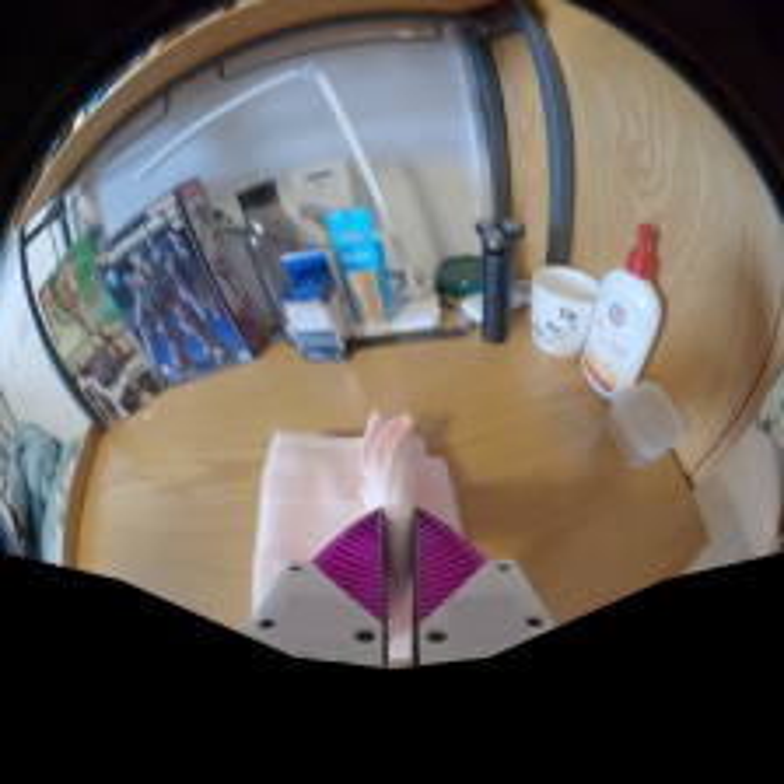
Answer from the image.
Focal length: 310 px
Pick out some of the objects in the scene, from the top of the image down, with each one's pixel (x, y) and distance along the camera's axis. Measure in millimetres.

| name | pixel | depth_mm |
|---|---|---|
| robot model kit box | [197, 208] | 289 |
| light blue box | [351, 236] | 332 |
| robot model kit box | [155, 271] | 298 |
| dark green round container | [463, 274] | 460 |
| white mug | [561, 295] | 301 |
| white desk lamp | [414, 306] | 442 |
| white lotion pump bottle | [628, 316] | 222 |
| clear plastic container | [645, 425] | 221 |

